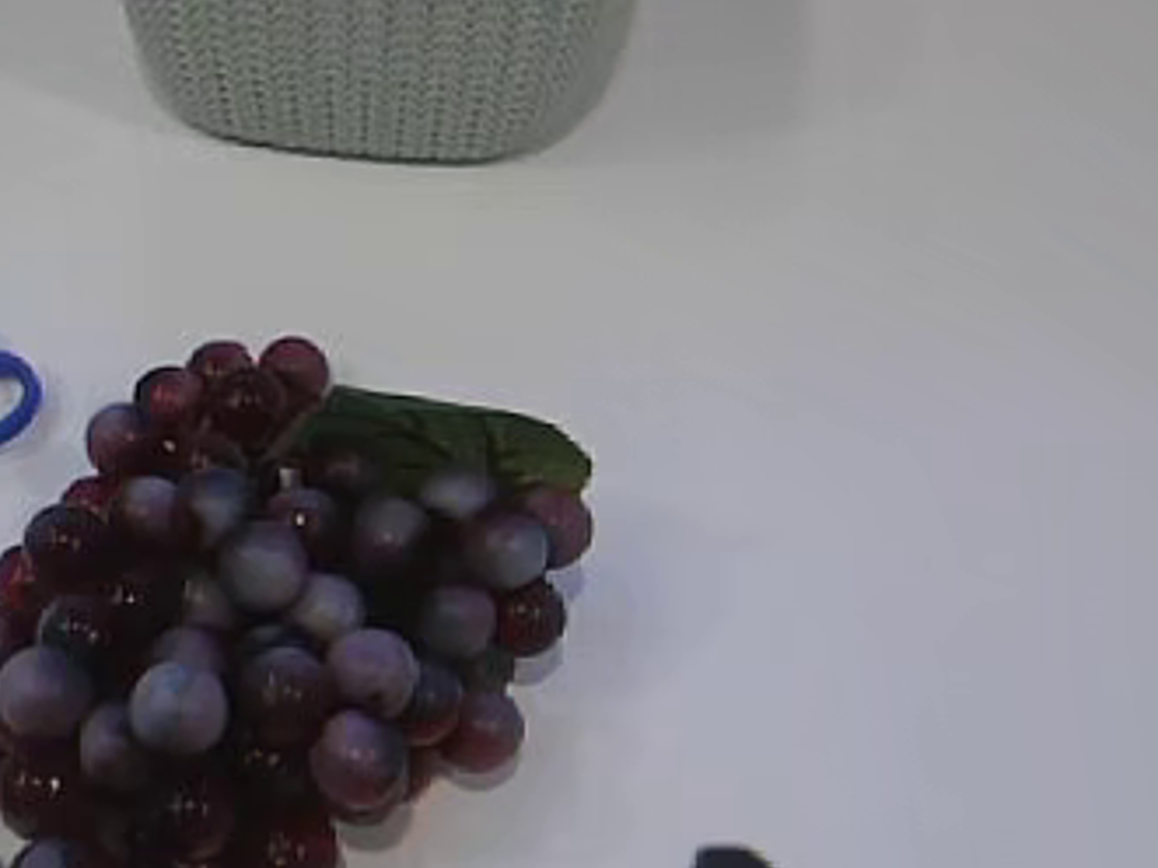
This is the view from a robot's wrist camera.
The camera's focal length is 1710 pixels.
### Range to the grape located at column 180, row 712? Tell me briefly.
Around 315 millimeters.

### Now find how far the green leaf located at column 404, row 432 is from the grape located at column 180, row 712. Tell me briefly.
My estimate is 88 millimeters.

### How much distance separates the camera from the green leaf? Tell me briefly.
Its depth is about 370 millimeters.

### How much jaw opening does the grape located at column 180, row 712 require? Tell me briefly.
Best guess: 17 millimeters.

